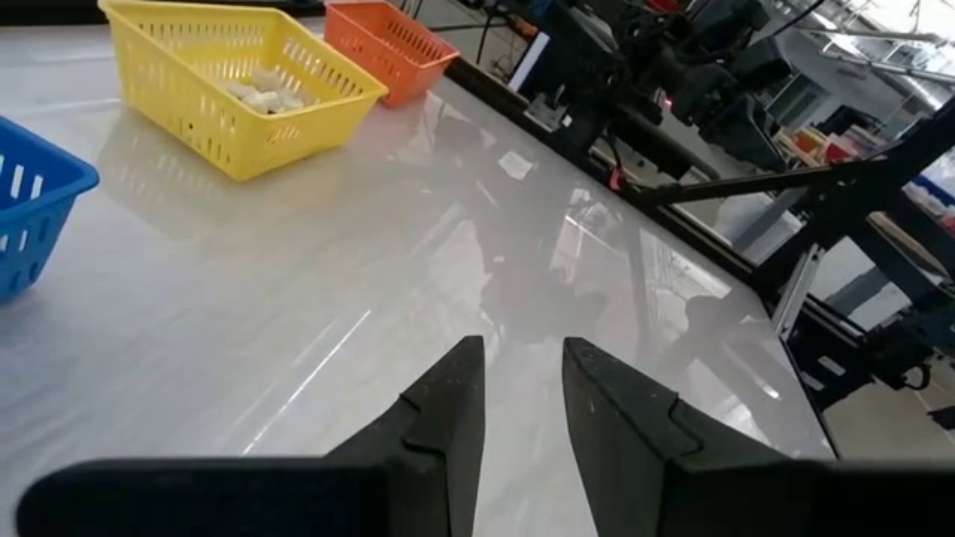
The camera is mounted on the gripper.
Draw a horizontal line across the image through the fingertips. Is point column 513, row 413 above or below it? Below
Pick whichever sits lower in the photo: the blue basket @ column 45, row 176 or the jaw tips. The jaw tips
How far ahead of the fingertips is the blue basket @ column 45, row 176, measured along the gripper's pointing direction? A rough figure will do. 8 cm
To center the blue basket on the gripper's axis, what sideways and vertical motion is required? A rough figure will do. Left: 17 cm and up: 3 cm
